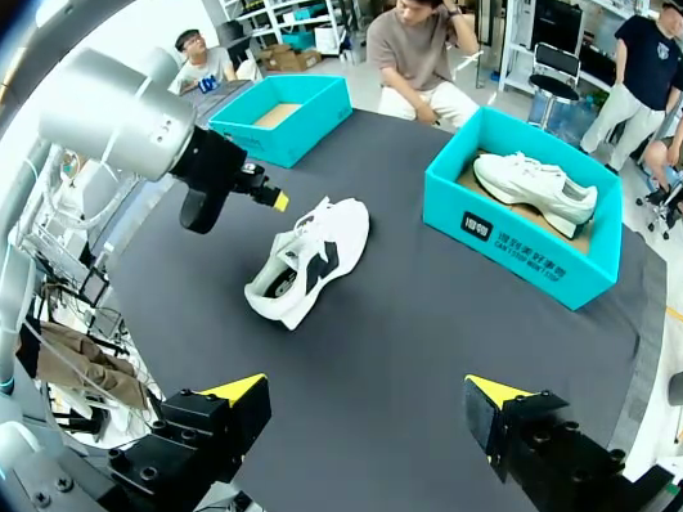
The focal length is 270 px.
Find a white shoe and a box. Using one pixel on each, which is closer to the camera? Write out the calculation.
White shoe: pixel (323, 248), depth ≈ 46.5 cm
Box: pixel (319, 94), depth ≈ 59.0 cm
Depths: 46.5 < 59.0
Closer to the camera: white shoe
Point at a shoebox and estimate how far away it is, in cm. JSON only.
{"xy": [574, 270], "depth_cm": 34.9}
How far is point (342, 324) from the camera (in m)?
0.478
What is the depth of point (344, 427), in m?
0.406
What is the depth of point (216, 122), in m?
0.645
